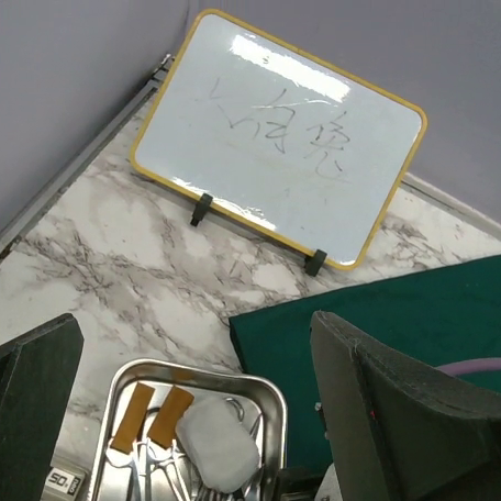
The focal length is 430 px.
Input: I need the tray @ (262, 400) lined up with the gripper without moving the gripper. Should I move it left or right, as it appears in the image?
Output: left
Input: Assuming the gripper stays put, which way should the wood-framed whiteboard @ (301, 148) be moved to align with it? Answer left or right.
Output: left
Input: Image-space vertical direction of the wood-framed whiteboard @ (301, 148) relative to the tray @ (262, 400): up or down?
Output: up
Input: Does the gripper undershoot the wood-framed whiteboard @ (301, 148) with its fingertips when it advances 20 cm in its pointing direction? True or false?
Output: True.
